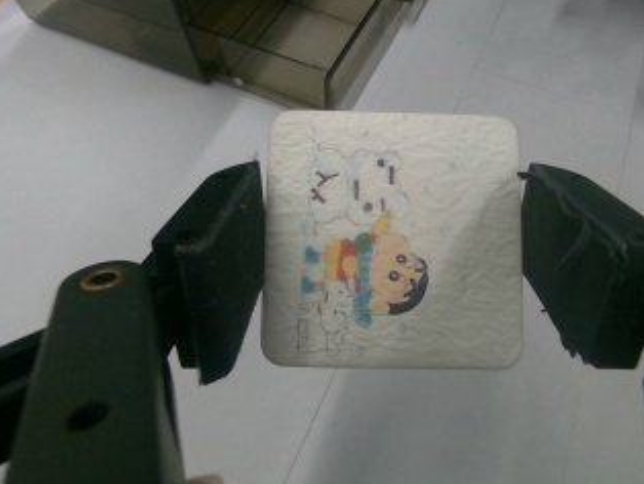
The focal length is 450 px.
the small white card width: 5.6 cm
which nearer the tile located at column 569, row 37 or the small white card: the small white card
